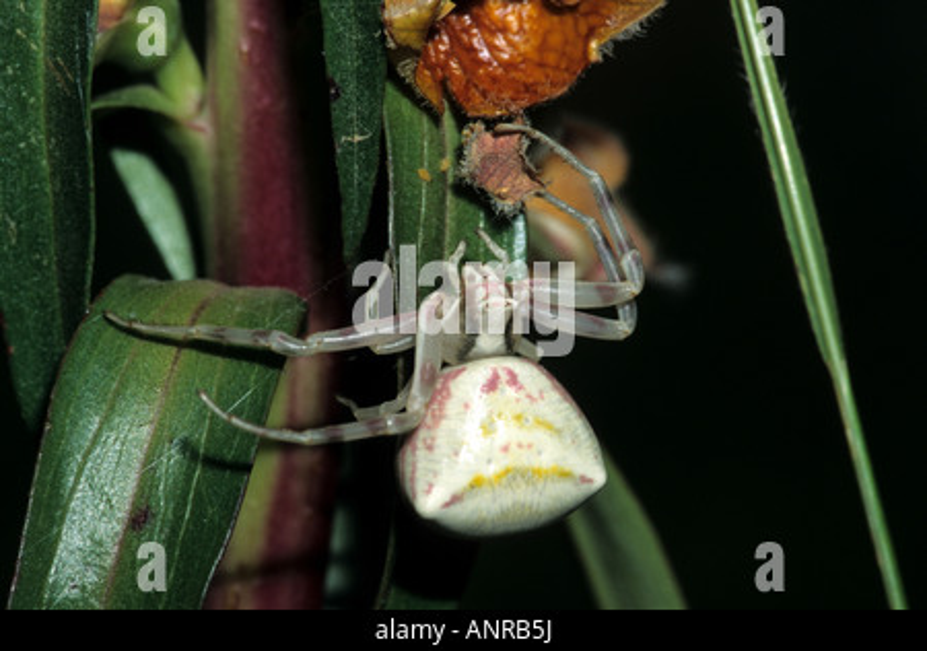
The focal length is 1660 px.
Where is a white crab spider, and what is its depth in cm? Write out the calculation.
Location: (470, 392)
Edge pixels: (116, 322), (631, 330)
Span in the image = √((631 - 116)² + (330 - 322)²) = 515 px
Physical span ≈ 2.1 cm
Distance from the camera = focal length × physical span / span in the image = 1660 × 2.1 / 515 = 6.8 cm
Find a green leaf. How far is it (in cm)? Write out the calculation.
Location: (147, 450)
Edge pixels: (77, 606), (221, 285)
Span in the image = √((221 - 77)² + (606 - 285)²) = 352 px
Physical span ≈ 1.3 cm
Distance from the camera = focal length × physical span / span in the image = 1660 × 1.3 / 352 = 6.1 cm
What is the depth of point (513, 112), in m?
0.06
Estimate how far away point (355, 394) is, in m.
0.07
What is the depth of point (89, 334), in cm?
6.0
